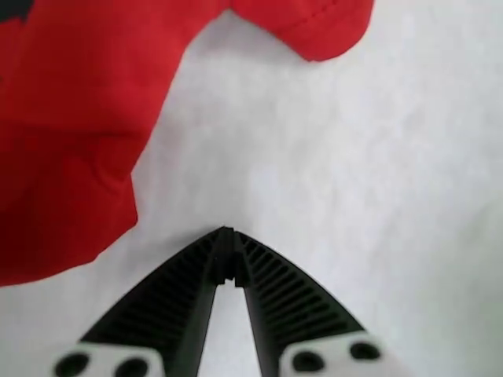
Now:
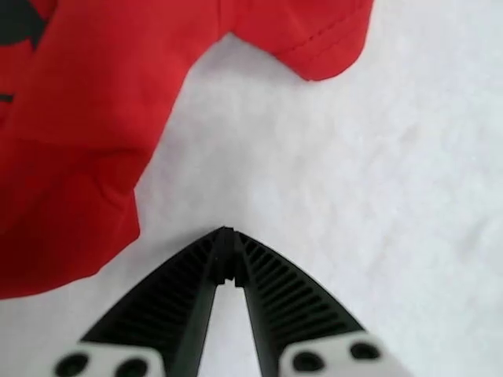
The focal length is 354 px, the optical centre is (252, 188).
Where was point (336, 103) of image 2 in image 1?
[339, 86]
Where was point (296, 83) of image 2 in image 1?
[297, 64]
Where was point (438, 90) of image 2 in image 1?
[442, 75]
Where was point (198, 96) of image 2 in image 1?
[196, 77]
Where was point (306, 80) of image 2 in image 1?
[308, 61]
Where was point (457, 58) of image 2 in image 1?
[460, 42]
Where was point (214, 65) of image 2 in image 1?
[213, 45]
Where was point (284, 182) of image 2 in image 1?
[285, 168]
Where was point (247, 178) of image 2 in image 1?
[247, 164]
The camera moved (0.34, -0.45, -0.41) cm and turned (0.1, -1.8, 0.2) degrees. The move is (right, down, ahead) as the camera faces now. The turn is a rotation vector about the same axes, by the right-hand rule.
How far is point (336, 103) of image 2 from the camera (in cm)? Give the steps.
Same point in image 1: (339, 86)
Lens distortion: small
Corrected for the turn = (339, 86) rotated by (-0.1, 1.8, -0.2) degrees = (350, 86)
Disparity in y = 86 - 103 = -17 px
Pixels from centre = 86 - 188 = -102 px
Depth = (focal length × move down - pixels from centre × move ahead) / disparity = (354 × (-0.45) - (-102) × (-0.41)) / (-17) = (-159.3 - 41.82) / (-17) = -201.12 / (-17) = 11.8 cm
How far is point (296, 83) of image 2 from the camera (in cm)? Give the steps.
Same point in image 1: (297, 64)
Lens distortion: small
Corrected for the turn = (297, 64) rotated by (-0.1, 1.8, -0.2) degrees = (308, 64)
Disparity in y = 64 - 83 = -19 px
Pixels from centre = 64 - 188 = -124 px
Depth = (focal length × move down - pixels from centre × move ahead) / disparity = (354 × (-0.45) - (-124) × (-0.41)) / (-19) = (-159.3 - 50.84) / (-19) = -210.14 / (-19) = 11.1 cm
